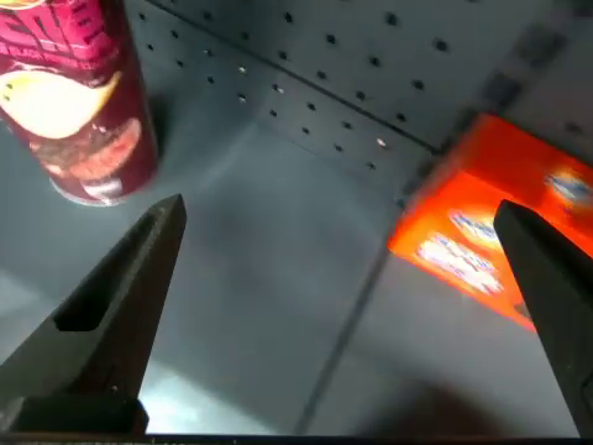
farther object (pixel (146,73) | the back can seen at (68,100)) ... pixel (146,73)
range to pixel (578,338) (centimeters) ... 8.1
camera range to pixel (197,24) (centimeters) ... 25.6
pixel (106,125) or pixel (547,20) in front ... pixel (547,20)
real distance pixel (197,24) to pixel (578,338) (centimeters) ... 26.0
